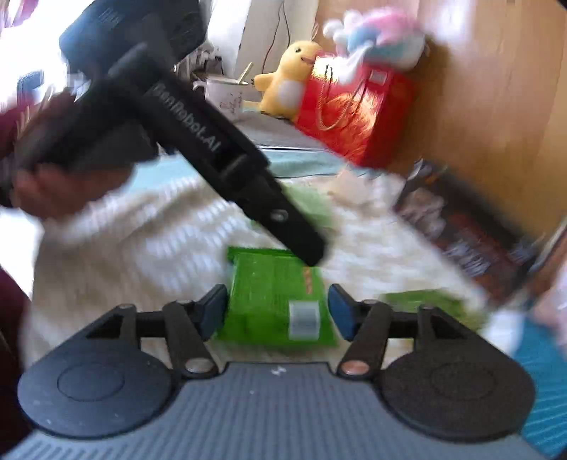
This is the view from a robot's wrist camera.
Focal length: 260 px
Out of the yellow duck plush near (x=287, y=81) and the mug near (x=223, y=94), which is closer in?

the mug

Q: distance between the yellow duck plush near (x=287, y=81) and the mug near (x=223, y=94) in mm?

168 millimetres

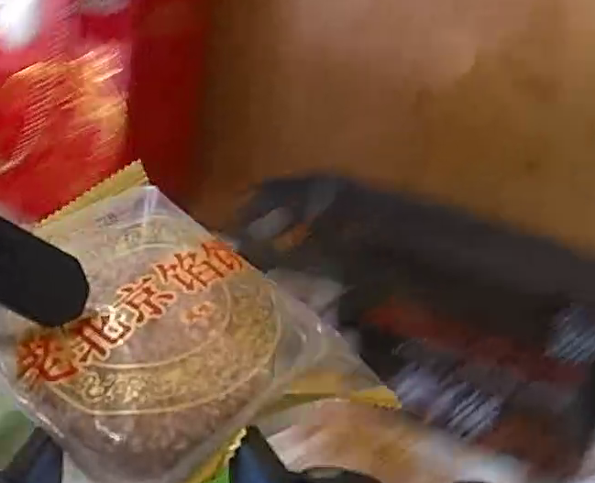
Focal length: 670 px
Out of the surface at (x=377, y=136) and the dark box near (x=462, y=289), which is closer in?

the dark box near (x=462, y=289)

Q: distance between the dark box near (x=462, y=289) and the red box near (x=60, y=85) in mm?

324 millimetres

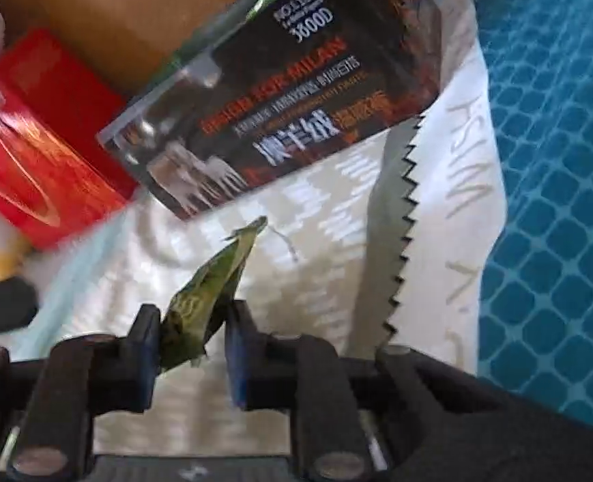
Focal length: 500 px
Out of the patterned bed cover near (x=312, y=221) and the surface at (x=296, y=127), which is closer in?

the patterned bed cover near (x=312, y=221)

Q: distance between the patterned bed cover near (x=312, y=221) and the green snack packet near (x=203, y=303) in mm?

94 millimetres

